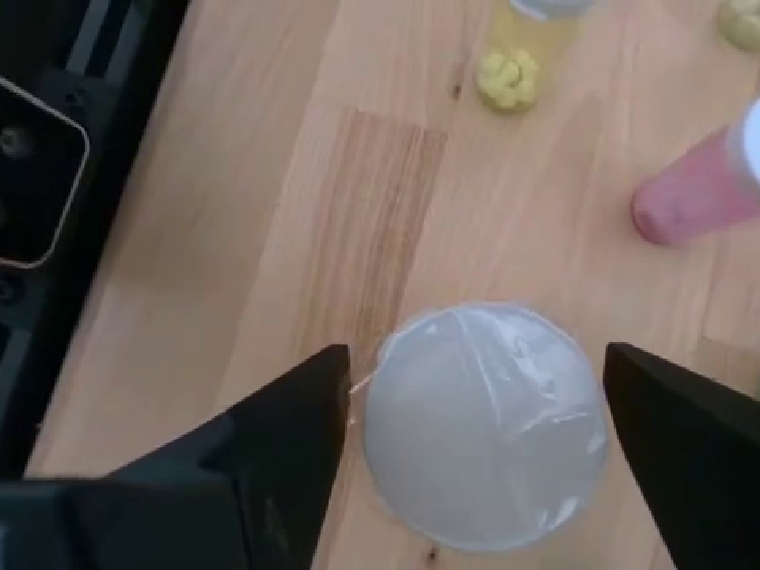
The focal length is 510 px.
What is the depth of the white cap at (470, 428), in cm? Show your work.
Physical size ≈ 4.2 cm
Endpoints: (364, 428), (605, 428)
Size in the image = 605 − 364 = 241 px
Depth = focal length × physical size ÷ size in the image = 510 × 4.2 ÷ 241 = 8.9 cm
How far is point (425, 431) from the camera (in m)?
0.089
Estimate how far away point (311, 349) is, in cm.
16.2
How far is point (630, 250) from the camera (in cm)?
16.7
